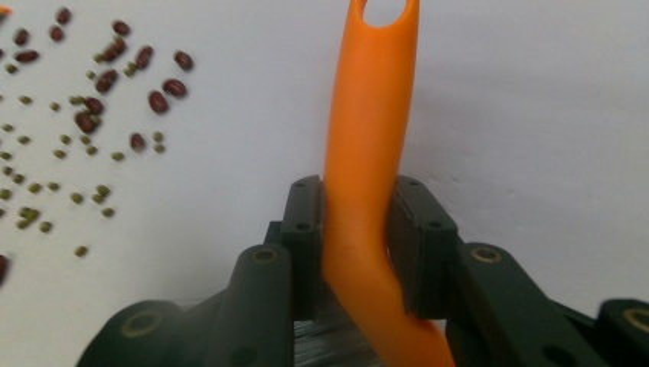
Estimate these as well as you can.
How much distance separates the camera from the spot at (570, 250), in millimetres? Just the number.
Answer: 114
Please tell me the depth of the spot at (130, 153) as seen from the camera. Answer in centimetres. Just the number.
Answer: 16.8
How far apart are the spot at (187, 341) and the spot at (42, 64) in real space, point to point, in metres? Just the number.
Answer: 0.248
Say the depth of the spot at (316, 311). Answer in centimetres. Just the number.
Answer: 7.8
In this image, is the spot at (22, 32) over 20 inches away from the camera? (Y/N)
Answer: N
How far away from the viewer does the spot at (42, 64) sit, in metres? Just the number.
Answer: 0.216
